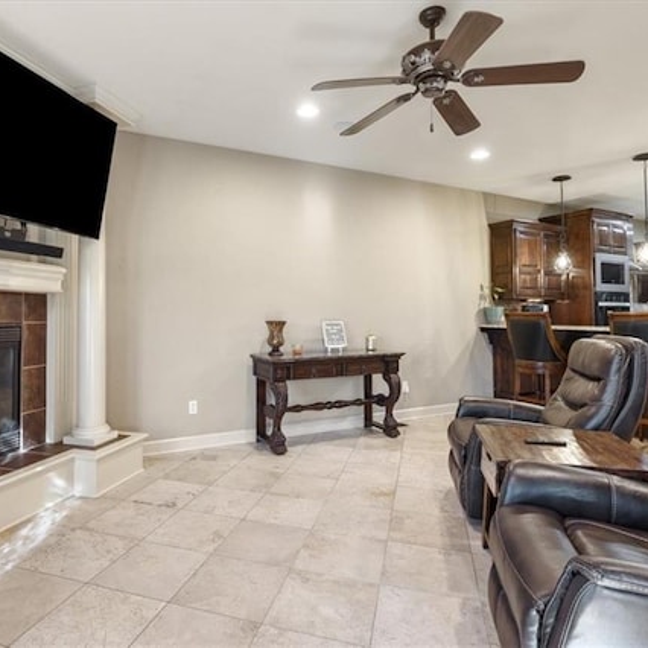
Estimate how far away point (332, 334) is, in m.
4.441
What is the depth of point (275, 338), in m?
4.023
